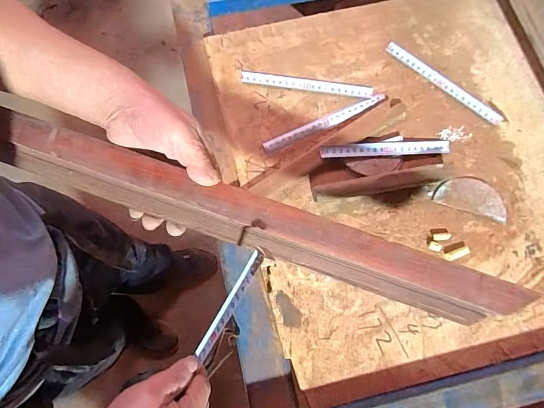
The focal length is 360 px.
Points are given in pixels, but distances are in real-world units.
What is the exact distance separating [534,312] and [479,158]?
21.2cm

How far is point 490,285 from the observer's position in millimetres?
356

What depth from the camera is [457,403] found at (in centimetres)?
43.3

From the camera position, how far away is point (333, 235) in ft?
1.13

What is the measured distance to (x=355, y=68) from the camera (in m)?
0.58

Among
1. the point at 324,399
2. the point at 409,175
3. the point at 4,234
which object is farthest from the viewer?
the point at 409,175

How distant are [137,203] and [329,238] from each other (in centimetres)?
18.9

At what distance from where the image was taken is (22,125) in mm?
329

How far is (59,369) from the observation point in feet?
1.54

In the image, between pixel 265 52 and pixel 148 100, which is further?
pixel 265 52

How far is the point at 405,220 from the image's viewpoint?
1.690ft

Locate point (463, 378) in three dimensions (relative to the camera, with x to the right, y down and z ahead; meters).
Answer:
(0.228, 0.209, 0.460)

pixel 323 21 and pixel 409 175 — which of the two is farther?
pixel 323 21

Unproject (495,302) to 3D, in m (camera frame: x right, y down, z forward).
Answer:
(0.202, 0.090, 0.352)

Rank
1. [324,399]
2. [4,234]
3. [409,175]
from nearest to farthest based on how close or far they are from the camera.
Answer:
[4,234], [324,399], [409,175]

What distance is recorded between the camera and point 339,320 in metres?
0.47

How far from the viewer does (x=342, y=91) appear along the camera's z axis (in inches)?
22.10

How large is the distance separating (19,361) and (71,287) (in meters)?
0.11

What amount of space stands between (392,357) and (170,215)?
0.32 meters

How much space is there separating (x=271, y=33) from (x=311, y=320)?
1.427 ft

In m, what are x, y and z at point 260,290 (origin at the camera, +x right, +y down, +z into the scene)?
(-0.016, 0.115, 0.484)

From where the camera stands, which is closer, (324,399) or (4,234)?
(4,234)

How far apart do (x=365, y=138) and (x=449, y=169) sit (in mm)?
117
